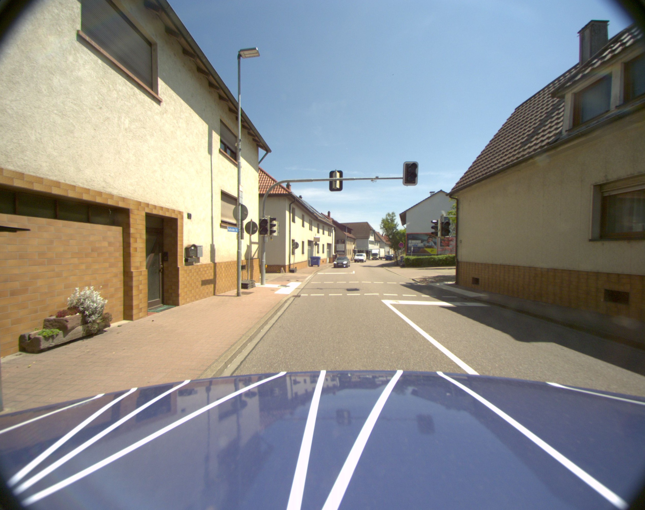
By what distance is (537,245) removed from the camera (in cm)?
714

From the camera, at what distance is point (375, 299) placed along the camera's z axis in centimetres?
803

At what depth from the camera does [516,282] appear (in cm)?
794

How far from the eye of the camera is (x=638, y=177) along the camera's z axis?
190 inches

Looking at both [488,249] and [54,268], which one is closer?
[54,268]

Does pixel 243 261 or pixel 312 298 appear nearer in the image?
pixel 312 298

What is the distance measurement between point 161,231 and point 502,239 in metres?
11.2

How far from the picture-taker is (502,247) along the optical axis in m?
8.52

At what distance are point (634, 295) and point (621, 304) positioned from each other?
0.60 metres

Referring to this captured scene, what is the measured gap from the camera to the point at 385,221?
30009mm

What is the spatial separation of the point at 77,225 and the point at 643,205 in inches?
465

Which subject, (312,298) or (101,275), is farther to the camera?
(312,298)

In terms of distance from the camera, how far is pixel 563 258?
6.33 metres

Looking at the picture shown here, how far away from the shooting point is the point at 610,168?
5310 mm

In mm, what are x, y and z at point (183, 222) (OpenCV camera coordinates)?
(-3906, -983, 6283)

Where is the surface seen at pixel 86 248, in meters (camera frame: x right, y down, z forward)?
(-4.26, -0.17, 4.08)

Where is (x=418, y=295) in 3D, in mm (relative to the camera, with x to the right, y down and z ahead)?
(3751, 1518, 8970)

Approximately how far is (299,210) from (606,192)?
18804 millimetres

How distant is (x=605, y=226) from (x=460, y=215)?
5.62 metres

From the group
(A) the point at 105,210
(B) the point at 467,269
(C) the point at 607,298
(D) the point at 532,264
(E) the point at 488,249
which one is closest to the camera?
(A) the point at 105,210

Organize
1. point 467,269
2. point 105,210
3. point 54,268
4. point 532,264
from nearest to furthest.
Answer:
point 54,268, point 105,210, point 532,264, point 467,269

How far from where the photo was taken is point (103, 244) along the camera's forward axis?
4.36 meters

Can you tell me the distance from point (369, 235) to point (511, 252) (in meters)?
64.5
